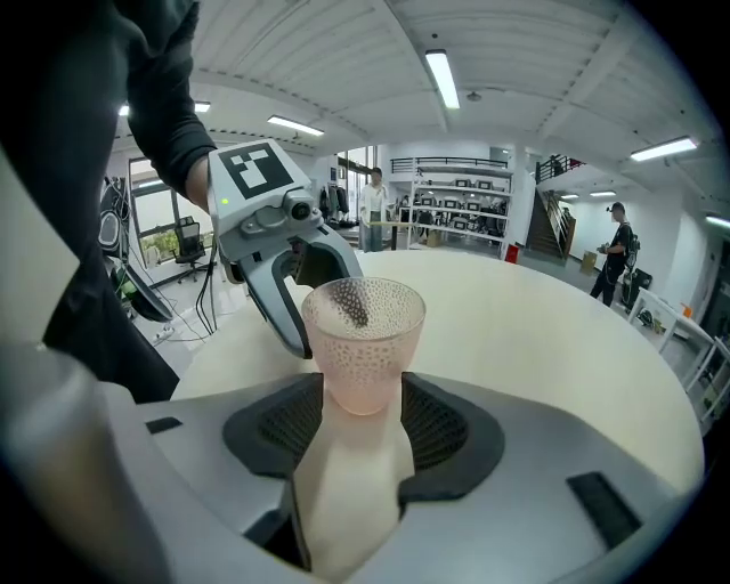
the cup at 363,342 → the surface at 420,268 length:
18 inches.
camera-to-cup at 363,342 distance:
3 inches.
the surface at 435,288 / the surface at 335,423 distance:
13 inches.
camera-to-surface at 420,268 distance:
19 inches.
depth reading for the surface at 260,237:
5 inches.
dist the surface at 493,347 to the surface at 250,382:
12 inches.
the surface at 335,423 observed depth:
5 inches.
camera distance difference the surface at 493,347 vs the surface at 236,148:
4 inches.
